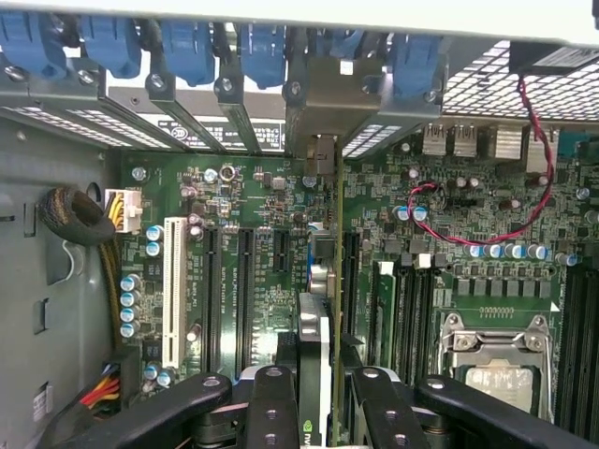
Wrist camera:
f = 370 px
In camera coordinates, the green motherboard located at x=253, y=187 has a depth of 21.8 cm.
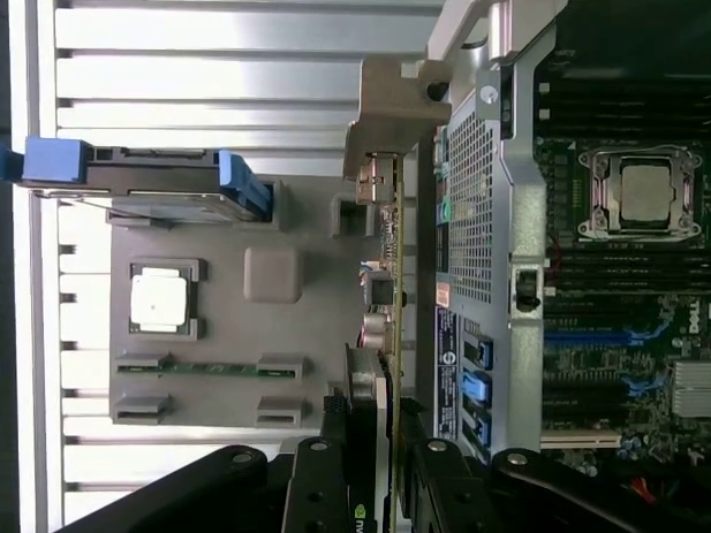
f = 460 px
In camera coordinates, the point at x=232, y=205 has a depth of 25.0 cm.
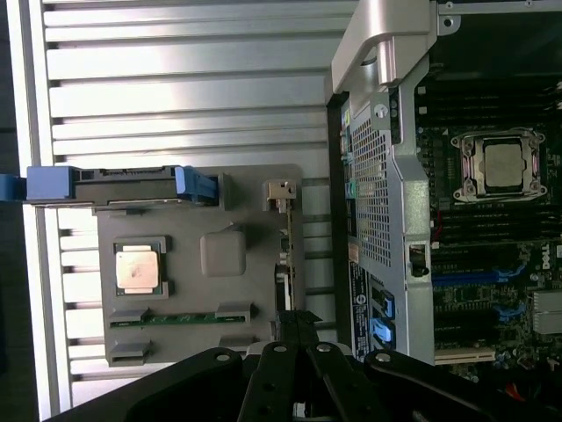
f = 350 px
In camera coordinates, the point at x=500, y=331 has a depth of 36.7 cm.
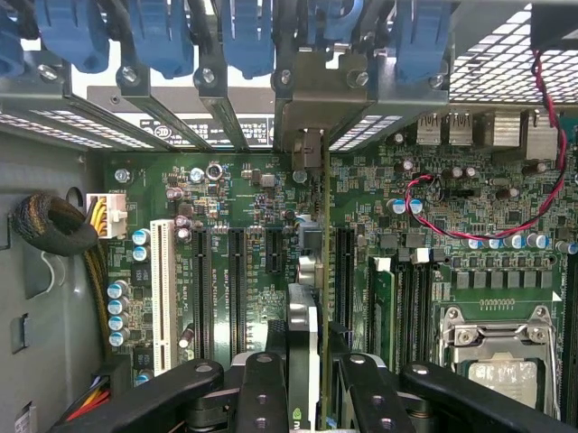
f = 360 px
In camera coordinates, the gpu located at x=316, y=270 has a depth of 14.5 cm.
